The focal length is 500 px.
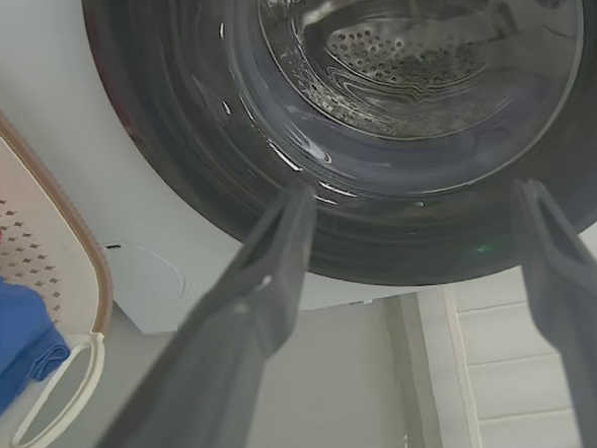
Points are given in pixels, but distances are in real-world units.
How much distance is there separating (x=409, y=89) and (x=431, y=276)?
0.199 meters

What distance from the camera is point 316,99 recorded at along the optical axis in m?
0.509

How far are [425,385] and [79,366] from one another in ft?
5.555

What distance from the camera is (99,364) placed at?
506mm

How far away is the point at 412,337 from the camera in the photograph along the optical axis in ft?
6.378

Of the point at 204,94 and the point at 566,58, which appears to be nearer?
the point at 566,58

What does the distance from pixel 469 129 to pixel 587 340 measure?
0.443 metres

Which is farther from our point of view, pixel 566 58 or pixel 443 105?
pixel 443 105

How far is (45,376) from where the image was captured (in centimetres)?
50.7

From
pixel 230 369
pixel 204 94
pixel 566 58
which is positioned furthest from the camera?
pixel 204 94

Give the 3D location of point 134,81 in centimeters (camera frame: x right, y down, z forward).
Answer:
(-13.6, -12.1, 45.3)

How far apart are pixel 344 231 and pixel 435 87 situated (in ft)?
0.573

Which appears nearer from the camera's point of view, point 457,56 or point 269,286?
point 269,286

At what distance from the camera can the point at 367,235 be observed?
52.0 cm

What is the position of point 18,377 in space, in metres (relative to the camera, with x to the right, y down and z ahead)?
(-0.226, 0.125, 0.494)

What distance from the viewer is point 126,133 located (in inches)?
20.93

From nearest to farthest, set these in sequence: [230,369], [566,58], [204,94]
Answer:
1. [230,369]
2. [566,58]
3. [204,94]

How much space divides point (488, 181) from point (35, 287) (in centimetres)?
45.2

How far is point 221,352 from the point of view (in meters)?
0.079

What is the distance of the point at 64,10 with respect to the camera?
458 mm

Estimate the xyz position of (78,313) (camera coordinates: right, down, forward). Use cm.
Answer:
(-20.2, 8.2, 54.6)

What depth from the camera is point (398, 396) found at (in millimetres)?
1875

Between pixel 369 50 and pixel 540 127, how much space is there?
181 mm
